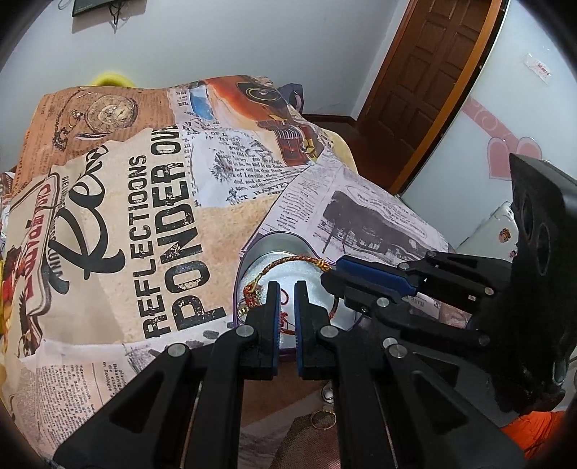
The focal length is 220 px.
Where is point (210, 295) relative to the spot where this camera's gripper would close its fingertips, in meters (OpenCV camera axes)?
(-0.064, 0.016, 0.037)

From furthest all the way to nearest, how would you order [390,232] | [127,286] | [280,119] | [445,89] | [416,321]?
[445,89], [280,119], [390,232], [127,286], [416,321]

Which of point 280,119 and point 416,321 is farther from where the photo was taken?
point 280,119

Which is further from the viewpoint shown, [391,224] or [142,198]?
[391,224]

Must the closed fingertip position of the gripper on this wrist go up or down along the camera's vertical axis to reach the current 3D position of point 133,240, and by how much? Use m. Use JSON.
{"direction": "up", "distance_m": 0.027}

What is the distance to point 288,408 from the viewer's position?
12.1 centimetres

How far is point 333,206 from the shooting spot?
0.257 metres

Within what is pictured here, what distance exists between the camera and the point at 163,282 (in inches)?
6.47

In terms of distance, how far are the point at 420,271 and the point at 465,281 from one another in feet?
0.105

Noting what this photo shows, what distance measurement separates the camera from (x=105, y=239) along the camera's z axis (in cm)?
16.0

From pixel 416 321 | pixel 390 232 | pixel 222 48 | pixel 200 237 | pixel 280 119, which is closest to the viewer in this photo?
pixel 416 321

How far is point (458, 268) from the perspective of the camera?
11.3 cm

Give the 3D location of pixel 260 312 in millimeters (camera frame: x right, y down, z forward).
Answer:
(-12, 35, 92)

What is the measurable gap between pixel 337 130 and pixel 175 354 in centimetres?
210.4

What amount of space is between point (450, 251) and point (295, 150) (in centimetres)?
30.2

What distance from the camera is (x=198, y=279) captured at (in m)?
0.174

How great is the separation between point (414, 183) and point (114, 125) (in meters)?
1.335

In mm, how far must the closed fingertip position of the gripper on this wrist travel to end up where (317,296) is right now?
41

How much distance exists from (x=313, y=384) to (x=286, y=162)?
0.977 ft

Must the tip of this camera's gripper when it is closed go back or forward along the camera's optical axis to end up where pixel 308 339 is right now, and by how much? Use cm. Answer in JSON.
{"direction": "back", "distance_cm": 5.3}

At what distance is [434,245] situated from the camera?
0.260 m

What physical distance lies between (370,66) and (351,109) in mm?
506

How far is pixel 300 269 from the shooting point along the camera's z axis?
0.172m

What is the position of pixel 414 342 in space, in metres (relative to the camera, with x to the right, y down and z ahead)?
(0.060, 0.052, 0.084)

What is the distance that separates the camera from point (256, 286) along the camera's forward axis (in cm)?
15.0

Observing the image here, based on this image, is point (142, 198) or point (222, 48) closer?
point (142, 198)

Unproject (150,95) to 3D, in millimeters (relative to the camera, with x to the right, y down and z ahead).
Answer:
(-394, -389, 448)
